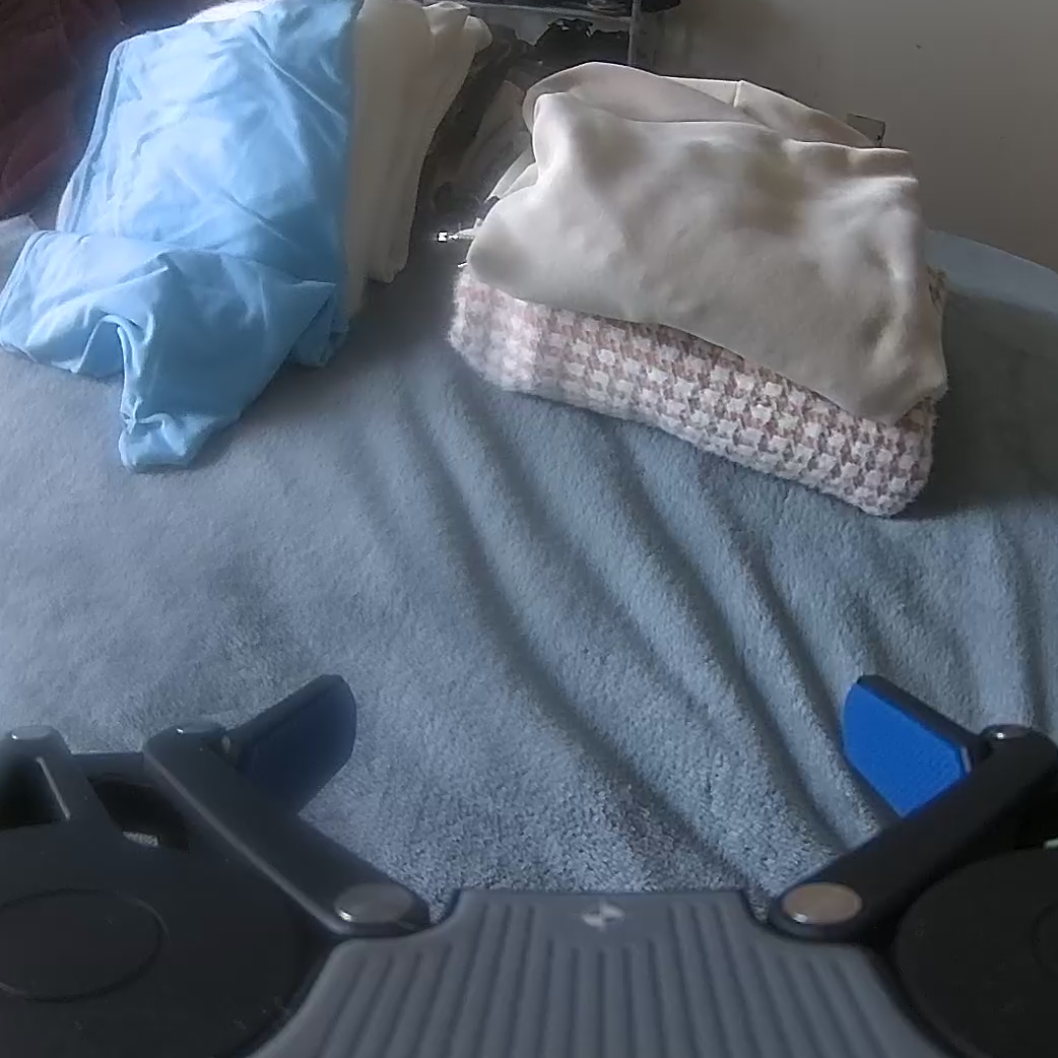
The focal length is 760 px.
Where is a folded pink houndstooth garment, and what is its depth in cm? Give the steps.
Position in the image: (697, 412)
Opposite edges: (449, 326), (930, 466)
Size in the image = √((930 - 449)² + (466 - 326)²) = 501 px
Physical size ≈ 27.3 cm
Distance from the camera = focal length · physical size / size in the image = 760 · 27.3 / 501 = 41.4 cm
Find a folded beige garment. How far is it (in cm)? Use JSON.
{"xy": [727, 257], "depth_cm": 32.6}
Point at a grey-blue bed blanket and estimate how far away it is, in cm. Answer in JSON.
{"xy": [493, 584], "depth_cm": 35.2}
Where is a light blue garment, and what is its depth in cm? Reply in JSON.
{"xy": [188, 215], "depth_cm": 41.4}
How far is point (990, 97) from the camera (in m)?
1.181
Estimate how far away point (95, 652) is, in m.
0.300
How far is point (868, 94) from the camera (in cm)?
126.4
